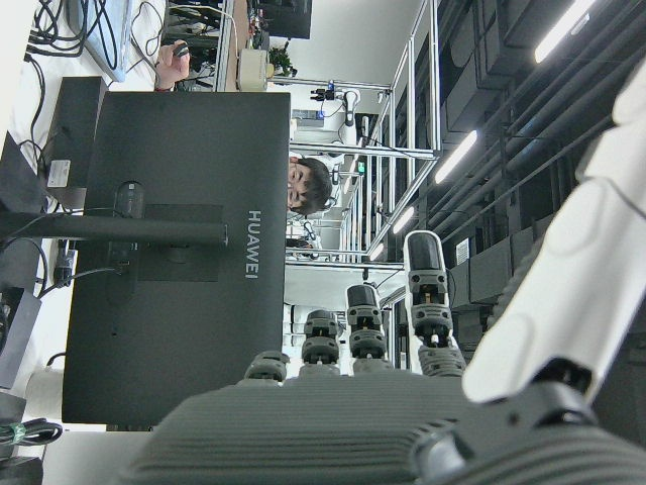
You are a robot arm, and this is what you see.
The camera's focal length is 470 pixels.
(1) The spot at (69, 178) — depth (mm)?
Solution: 770 millimeters
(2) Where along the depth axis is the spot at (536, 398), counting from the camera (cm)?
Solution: 9.4 centimeters
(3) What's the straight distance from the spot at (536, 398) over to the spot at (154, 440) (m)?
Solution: 0.084 meters
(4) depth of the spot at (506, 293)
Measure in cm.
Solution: 15.1 centimeters
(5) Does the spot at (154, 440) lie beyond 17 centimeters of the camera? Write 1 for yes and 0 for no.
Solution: 0
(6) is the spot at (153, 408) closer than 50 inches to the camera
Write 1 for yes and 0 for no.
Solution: 1
